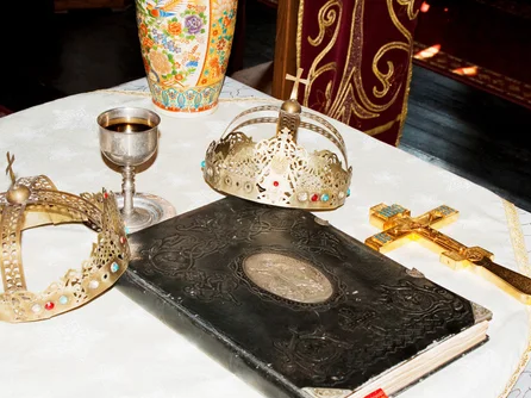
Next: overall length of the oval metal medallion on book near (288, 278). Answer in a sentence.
The longest side of the oval metal medallion on book near (288, 278) is approximately 0.10 meters.

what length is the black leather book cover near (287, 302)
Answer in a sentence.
The true length of the black leather book cover near (287, 302), not its pixel size, is 0.35 meters.

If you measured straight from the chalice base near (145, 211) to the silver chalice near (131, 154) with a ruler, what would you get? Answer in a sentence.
The distance from the chalice base near (145, 211) to the silver chalice near (131, 154) is 0.10 meters.

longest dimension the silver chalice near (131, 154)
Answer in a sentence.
Along its longest axis, the silver chalice near (131, 154) measures 0.13 meters.

